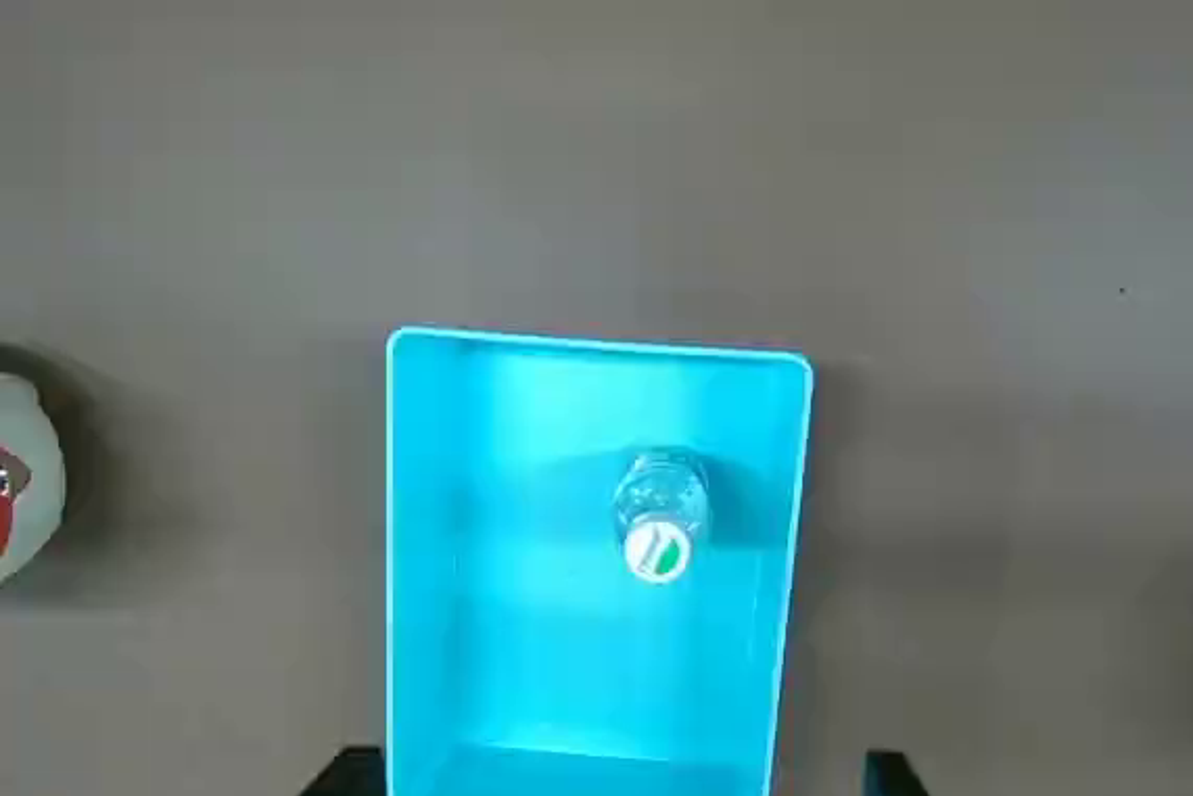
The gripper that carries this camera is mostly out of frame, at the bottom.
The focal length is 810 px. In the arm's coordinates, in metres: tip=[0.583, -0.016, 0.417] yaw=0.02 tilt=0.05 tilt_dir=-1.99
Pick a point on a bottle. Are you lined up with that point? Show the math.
Bottle: pixel (665, 517)
Spot straight below the gripper: (677, 503)
Error right in the image ≈ -0.006 m
Error up in the image ≈ -0.004 m
Image right, in the arm's axes = (cos(yaw), sin(yaw)) = (cos(0.02), sin(0.02)) = (1.000, 0.020)
Image up, in the arm's axes = (-sin(yaw), cos(yaw)) = (-0.020, 1.000)
Move = error right · image right + error up · image up = -0.006 · (1.000, 0.020) + (-0.004) · (-0.020, 1.000) = (-0.006, -0.004) m
New position = tip + move = (0.583, -0.016) + (-0.006, -0.004) = (0.577, -0.020) m
Distance to move = √((-0.006)² + (-0.004)²) = 0.007 m
Lined up (within 0.02 m)? 0.007 < 0.02, so yes
